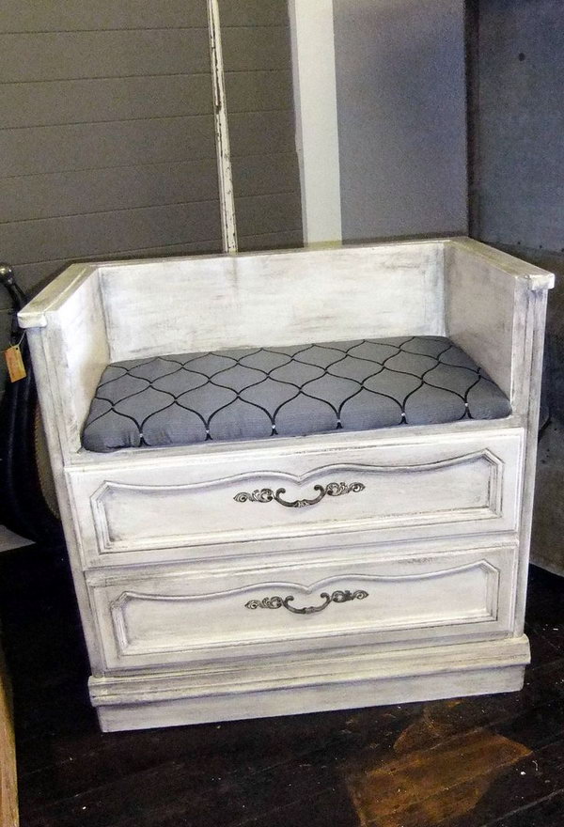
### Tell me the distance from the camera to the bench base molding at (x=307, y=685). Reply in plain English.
The bench base molding at (x=307, y=685) sits about 2.12 m away.

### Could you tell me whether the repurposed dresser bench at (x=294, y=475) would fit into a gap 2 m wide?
Yes.

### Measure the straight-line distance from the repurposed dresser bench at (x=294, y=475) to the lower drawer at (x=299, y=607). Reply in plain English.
Around 0.26 m.

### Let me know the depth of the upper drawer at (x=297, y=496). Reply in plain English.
Close to 2.00 m.

